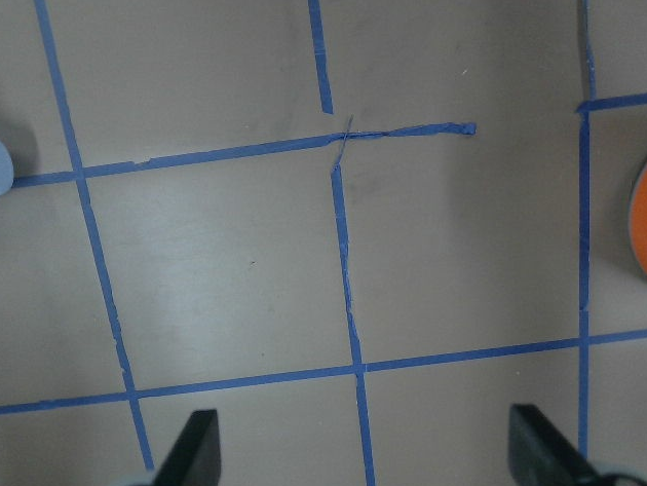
depth to the spot at pixel (439, 361): 0.498 m.
camera depth of the spot at pixel (332, 354): 0.496 m.
camera depth of the spot at pixel (102, 203): 0.462 m.
point-to-point distance the spot at pixel (625, 167)–the spot at pixel (332, 354): 0.340 m.
the spot at pixel (625, 167) range from camera: 0.453 m.
the spot at pixel (111, 431) vs the spot at pixel (164, 38) nearer: The spot at pixel (164, 38).
lens-to-spot at pixel (276, 269) distance: 0.476 m.
